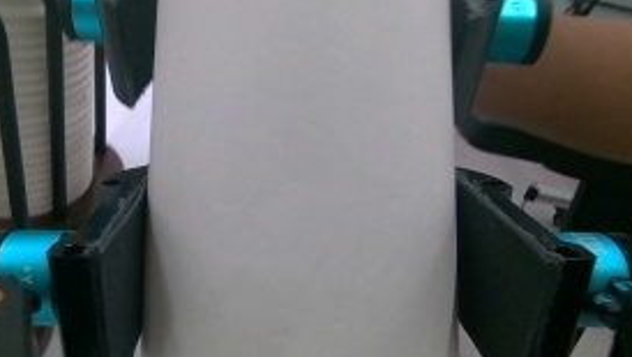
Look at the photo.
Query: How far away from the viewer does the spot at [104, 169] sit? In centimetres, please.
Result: 27.5 centimetres.
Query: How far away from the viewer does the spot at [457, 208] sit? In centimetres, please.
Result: 9.9 centimetres.
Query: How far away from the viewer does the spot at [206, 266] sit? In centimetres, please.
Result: 8.2 centimetres.
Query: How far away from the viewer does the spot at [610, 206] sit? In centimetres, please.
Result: 41.3 centimetres.
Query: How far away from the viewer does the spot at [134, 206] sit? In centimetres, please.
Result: 8.4 centimetres.
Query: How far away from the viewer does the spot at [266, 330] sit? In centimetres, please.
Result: 8.2 centimetres.
